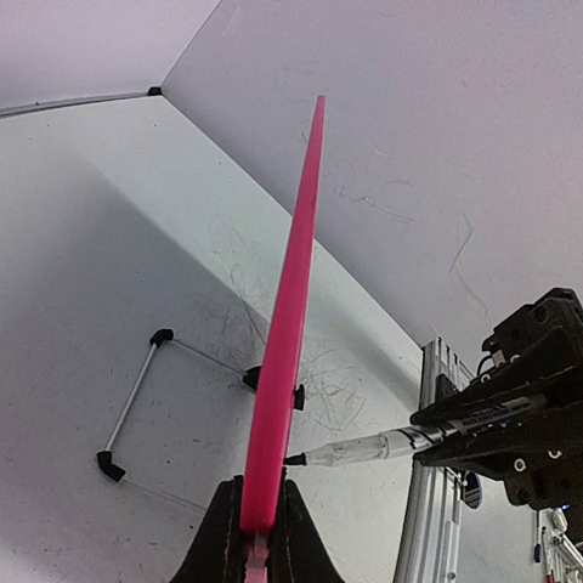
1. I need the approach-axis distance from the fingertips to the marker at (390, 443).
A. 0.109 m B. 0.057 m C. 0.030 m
C
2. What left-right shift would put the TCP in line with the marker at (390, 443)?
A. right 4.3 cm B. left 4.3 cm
A
